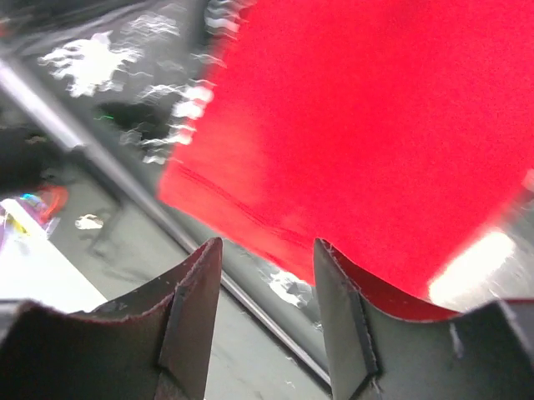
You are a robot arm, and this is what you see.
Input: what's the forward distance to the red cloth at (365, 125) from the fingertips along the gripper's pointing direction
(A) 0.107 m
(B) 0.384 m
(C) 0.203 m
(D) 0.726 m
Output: (A)
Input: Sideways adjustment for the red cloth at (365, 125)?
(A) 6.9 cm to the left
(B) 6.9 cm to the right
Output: (B)
